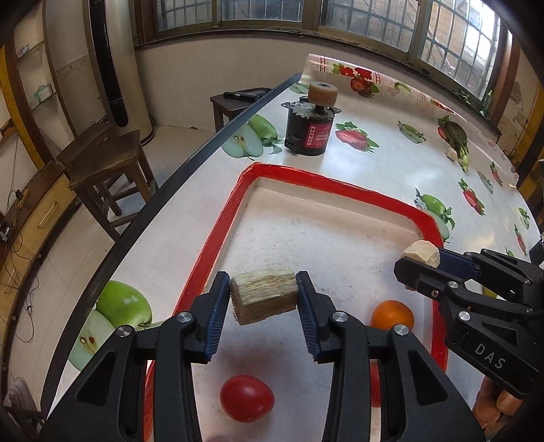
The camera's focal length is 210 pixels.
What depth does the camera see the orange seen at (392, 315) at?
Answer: Looking through the camera, the orange seen at (392, 315) is about 113 millimetres away.
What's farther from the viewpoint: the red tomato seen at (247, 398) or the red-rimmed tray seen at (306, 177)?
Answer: Between the red tomato seen at (247, 398) and the red-rimmed tray seen at (306, 177), the greater distance from the camera belongs to the red-rimmed tray.
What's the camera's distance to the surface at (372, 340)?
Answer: The surface at (372, 340) is at a depth of 66 millimetres.
